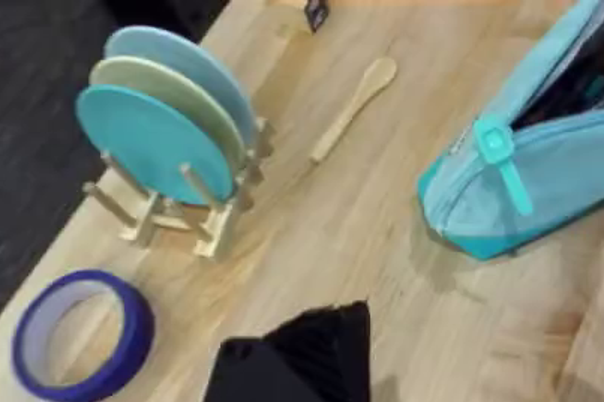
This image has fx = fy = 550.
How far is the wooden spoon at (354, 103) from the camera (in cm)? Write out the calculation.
Real span ≈ 10.8 cm
Endpoints: (310, 154), (392, 60)
Span in pixels = sqrt((392 - 310)^2 + (154 - 60)^2) = 125 px
Distance from the camera = focal length * real span / span in pixels = 550 * 10.8 / 125 = 47.5 cm
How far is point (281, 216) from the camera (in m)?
0.425
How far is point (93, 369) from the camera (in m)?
0.402
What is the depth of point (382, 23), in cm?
48.3
